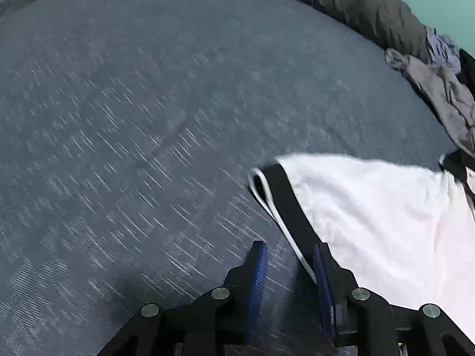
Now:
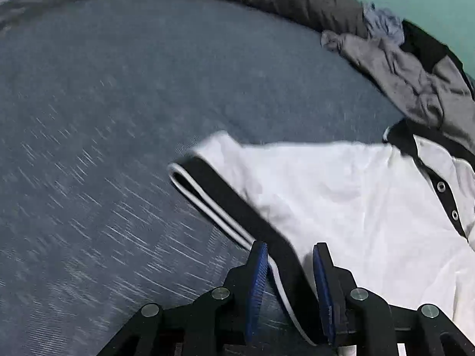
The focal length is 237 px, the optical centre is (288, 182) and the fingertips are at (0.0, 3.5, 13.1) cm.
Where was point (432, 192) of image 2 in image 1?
[474, 218]
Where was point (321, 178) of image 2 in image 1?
[404, 197]
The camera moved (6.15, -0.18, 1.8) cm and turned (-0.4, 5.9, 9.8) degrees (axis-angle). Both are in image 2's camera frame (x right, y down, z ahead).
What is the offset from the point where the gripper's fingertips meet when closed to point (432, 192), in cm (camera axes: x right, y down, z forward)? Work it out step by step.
In image 1: (474, 218)
Lens distortion: too large to triangulate
Depth by eye ≈ 27.3 cm
Right of the camera ≈ 19.1 cm
Down from the camera ≈ 1.2 cm
From the fingertips = (right, down, depth) − fingertips = (19.1, 1.2, 27.3) − (0.0, 3.5, 13.1) = (19.1, -2.3, 14.2) cm
Would the fingertips close on that exact spot? no
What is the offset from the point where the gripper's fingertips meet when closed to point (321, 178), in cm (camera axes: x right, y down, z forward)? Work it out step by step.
In image 1: (404, 197)
Lens distortion: too large to triangulate
Depth by eye ≈ 20.4 cm
Right of the camera = (x − centre x) × depth ÷ focal length = (321 − 288) × 20.4 ÷ 237 = 2.8 cm
Down from the camera = (y − centre y) × depth ÷ focal length = (178 − 182) × 20.4 ÷ 237 = -0.3 cm
From the fingertips = (right, down, depth) − fingertips = (2.8, -0.3, 20.4) − (0.0, 3.5, 13.1) = (2.8, -3.8, 7.3) cm
Would the fingertips close on that exact spot? no
